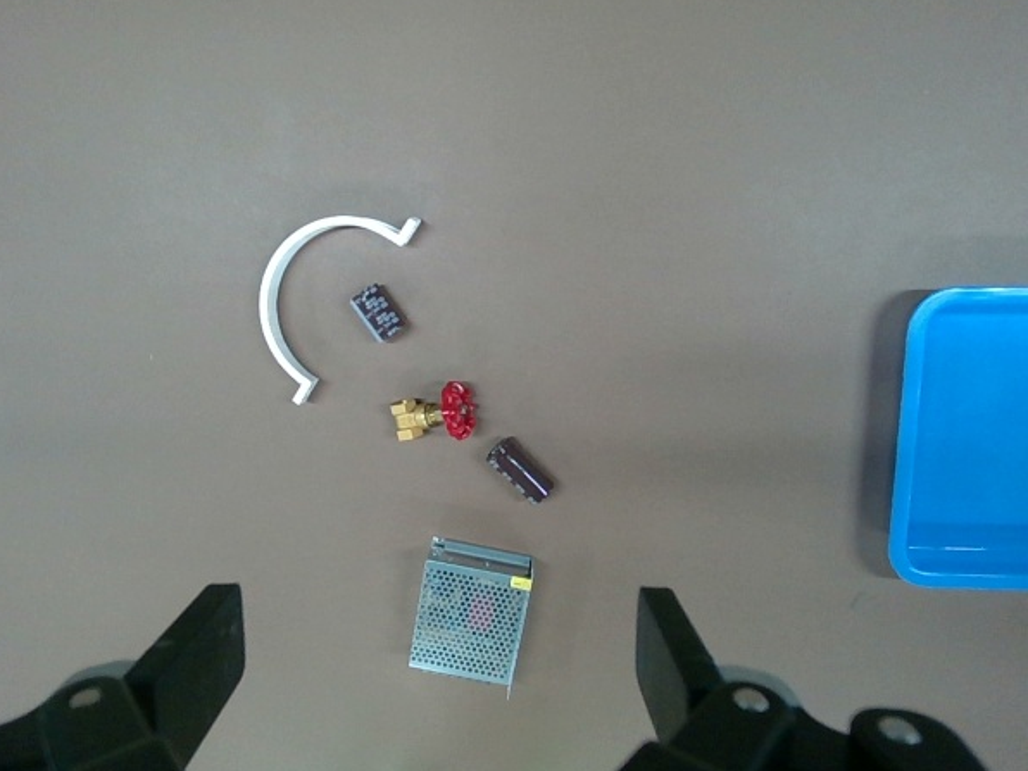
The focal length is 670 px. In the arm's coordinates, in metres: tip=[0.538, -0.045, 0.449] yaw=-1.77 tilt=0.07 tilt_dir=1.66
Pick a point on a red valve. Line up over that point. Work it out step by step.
Red valve: pixel (438, 414)
Going straight down, the gripper lands at: (504, 384)
Error right in the picture ≈ -0.059 m
Error up in the picture ≈ -0.024 m
Picture right, in the arm's axes = (cos(yaw), sin(yaw)) = (cos(-1.77), sin(-1.77)) = (-0.198, -0.980)
Picture up, in the arm's axes = (-sin(yaw), cos(yaw)) = (0.980, -0.198)
Move = error right × picture right + error up × picture up = -0.059 × (-0.198, -0.980) + (-0.024) × (0.980, -0.198) = (-0.012, 0.063) m
Target = tip + move = (0.538, -0.045) + (-0.012, 0.063) = (0.526, 0.018) m
Distance to move = √((-0.012)² + 0.063²) = 0.064 m
Already lined up (within 0.02 m)? 0.064 ≥ 0.02, so no
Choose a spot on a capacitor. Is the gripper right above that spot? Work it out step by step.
Capacitor: pixel (520, 471)
Going straight down, the gripper lands at: (504, 384)
Error right in the picture ≈ 0.013 m
Error up in the picture ≈ -0.077 m
Picture right, in the arm's axes = (cos(yaw), sin(yaw)) = (cos(-1.77), sin(-1.77)) = (-0.198, -0.980)
Picture up, in the arm's axes = (-sin(yaw), cos(yaw)) = (0.980, -0.198)
Move = error right × picture right + error up × picture up = 0.013 × (-0.198, -0.980) + (-0.077) × (0.980, -0.198) = (-0.078, 0.003) m
Target = tip + move = (0.538, -0.045) + (-0.078, 0.003) = (0.460, -0.042) m
Distance to move = √((-0.078)² + 0.003²) = 0.078 m
Lined up (within 0.02 m)? 0.078 ≥ 0.02, so no
